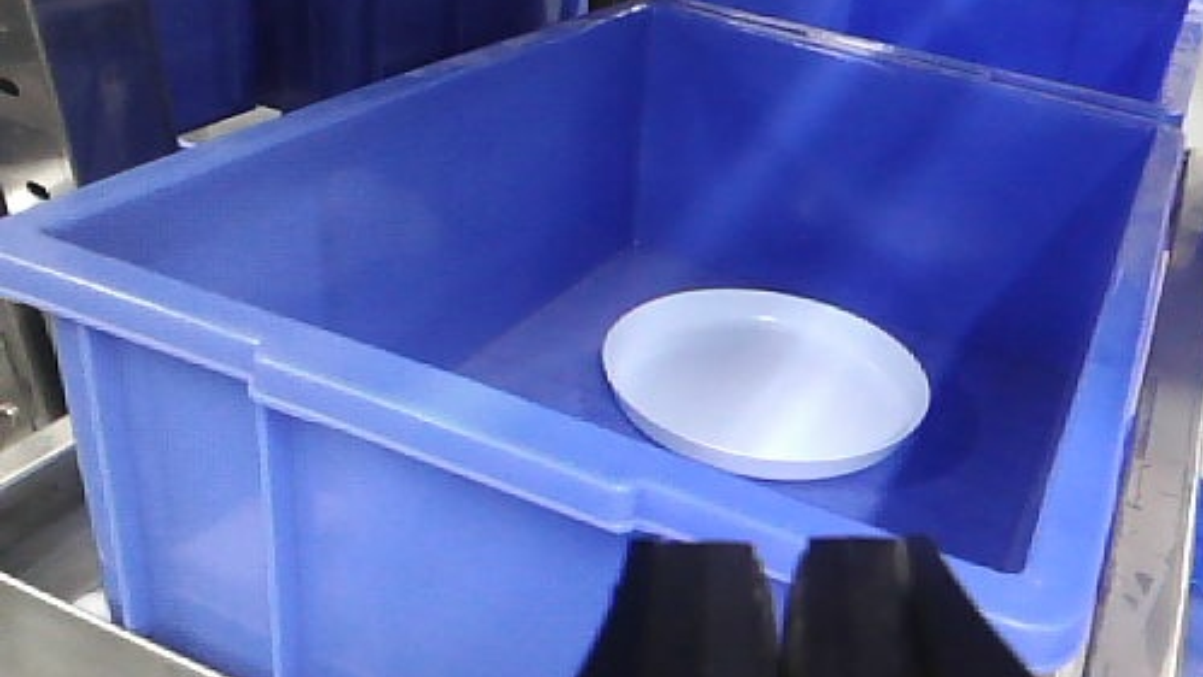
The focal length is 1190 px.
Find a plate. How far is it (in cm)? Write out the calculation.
Position in the image: (765, 379)
Edges: (601, 349), (921, 420)
Apparent size = √((921 - 601)² + (420 - 349)²) = 328 px
Physical size ≈ 17.8 cm
Distance = focal length · physical size / apparent size = 1190 · 17.8 / 328 = 64.6 cm
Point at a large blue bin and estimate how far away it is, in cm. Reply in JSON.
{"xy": [461, 483], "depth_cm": 34.9}
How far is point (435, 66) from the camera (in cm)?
58.4
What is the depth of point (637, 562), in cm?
11.0
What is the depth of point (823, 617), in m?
0.103
